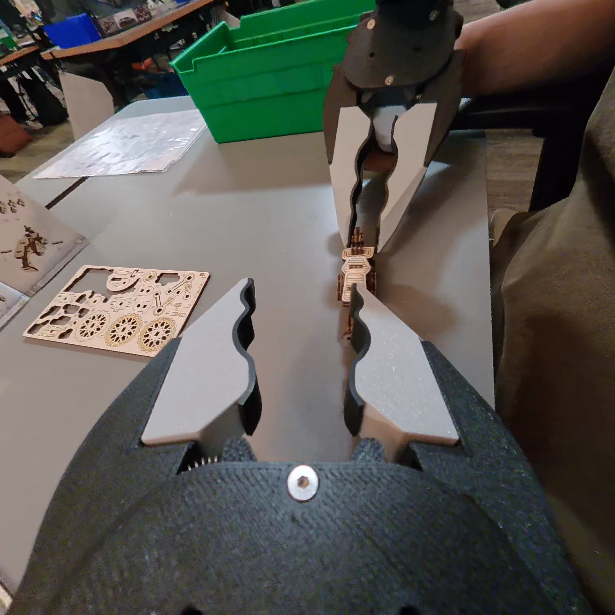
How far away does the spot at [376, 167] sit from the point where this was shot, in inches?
9.8 in
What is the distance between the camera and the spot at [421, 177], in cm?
18.0 cm
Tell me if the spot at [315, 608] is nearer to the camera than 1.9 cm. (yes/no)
no
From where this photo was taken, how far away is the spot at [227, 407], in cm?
6.8 cm
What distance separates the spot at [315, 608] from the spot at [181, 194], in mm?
405 mm
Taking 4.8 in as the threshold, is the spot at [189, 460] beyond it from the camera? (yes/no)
no
